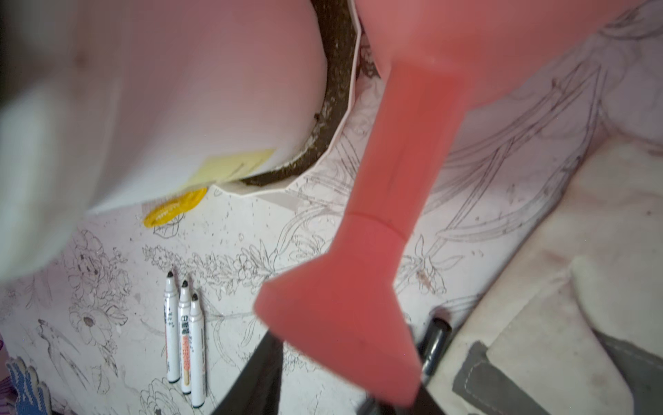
Q: In the direction the gripper is pointing, how far off is the slim white marker pen at 171,288?
A: 115 millimeters
Q: Which way to the slim white marker pen at 171,288 from the tool tip, left or right?
A: left
